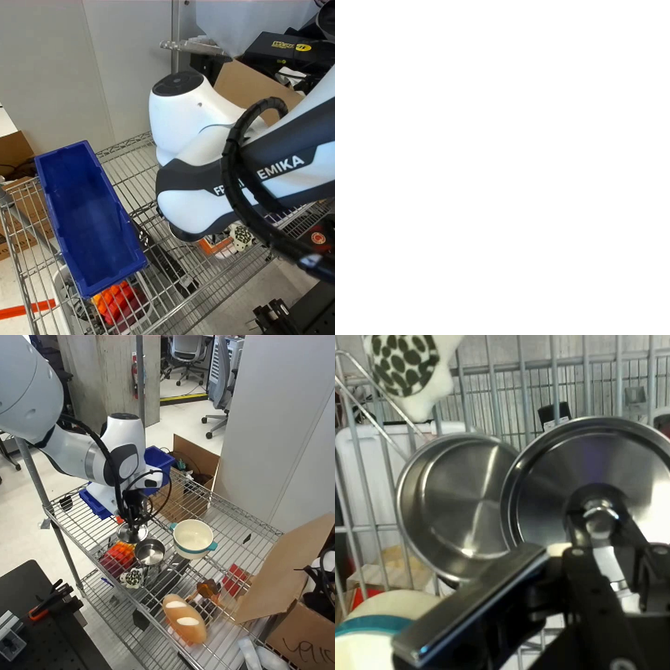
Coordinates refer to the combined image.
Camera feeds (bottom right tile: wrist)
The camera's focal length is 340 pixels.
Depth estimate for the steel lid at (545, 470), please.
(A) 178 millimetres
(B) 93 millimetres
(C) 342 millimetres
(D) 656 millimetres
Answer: (A)
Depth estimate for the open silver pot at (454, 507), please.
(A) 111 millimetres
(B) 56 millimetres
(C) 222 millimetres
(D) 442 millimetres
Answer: (C)
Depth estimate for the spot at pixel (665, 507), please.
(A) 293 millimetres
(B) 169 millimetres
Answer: (B)
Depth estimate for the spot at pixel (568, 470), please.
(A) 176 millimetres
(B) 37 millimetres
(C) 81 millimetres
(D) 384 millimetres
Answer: (A)
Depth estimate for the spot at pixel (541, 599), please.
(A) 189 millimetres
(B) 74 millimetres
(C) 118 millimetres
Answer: (C)
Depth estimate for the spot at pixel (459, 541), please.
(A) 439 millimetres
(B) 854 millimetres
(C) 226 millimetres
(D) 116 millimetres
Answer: (C)
